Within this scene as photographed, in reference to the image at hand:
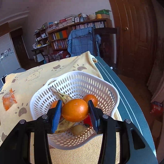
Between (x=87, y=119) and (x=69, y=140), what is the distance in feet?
0.198

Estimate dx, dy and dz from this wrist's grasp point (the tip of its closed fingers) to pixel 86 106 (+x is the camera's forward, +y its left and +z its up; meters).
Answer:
(-0.024, -0.018, 0.005)

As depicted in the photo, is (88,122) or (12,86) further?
(12,86)

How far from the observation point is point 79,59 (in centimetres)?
41.6

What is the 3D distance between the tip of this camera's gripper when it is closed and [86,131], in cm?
7.6

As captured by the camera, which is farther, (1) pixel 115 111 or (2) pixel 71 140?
(1) pixel 115 111

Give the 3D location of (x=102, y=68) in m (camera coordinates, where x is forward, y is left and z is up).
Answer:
(0.372, -0.100, 0.065)

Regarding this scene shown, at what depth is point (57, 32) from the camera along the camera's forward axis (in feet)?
5.374

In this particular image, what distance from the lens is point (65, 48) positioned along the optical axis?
1761 mm

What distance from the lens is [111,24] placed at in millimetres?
996

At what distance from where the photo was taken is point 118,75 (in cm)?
149.9

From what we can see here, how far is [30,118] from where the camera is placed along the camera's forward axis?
0.185 meters

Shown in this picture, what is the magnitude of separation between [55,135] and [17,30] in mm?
5916

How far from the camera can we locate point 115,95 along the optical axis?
146 millimetres

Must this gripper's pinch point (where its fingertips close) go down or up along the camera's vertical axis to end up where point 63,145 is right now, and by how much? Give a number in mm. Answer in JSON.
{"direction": "down", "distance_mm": 56}

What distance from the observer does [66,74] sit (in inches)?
8.61

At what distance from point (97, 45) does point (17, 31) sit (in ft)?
17.608

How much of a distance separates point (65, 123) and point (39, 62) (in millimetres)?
3366

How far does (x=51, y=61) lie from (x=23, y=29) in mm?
4091

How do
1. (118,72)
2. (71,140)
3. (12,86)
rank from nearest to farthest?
(71,140) < (12,86) < (118,72)

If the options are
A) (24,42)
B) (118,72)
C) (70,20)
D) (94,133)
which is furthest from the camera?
(24,42)

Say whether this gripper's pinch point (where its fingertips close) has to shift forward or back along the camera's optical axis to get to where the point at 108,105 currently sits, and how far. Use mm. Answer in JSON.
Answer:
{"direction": "forward", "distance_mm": 38}

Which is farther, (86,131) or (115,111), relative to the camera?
(115,111)

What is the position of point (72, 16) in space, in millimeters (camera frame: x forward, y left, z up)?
(1099, 136, 1264)

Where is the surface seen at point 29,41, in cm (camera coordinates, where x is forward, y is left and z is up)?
(312.9, 286.6, 231.6)

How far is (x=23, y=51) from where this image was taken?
391.9 centimetres

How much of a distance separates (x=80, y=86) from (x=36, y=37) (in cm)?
317.8
